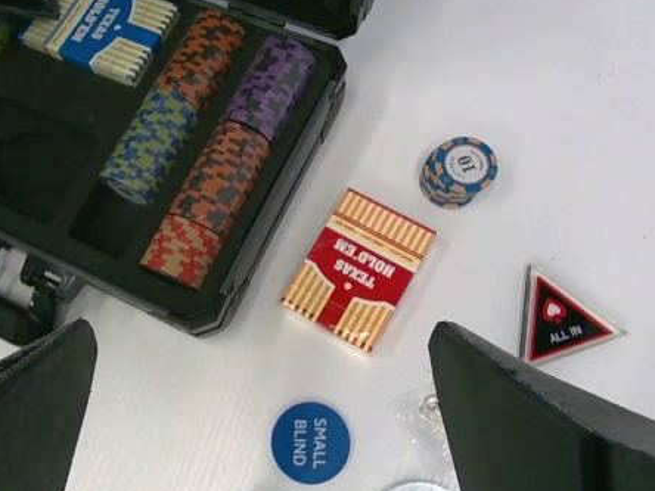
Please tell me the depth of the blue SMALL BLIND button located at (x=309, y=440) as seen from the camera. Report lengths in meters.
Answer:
It's roughly 0.353 meters from the lens.
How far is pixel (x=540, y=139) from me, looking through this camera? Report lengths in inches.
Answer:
Looks like 16.6 inches.
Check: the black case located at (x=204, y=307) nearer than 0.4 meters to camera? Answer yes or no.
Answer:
Yes
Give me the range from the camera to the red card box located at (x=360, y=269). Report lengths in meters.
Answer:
Approximately 0.369 meters.
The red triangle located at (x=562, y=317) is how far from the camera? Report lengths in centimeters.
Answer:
Maybe 37.6 centimeters.
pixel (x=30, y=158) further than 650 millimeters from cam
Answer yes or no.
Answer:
No
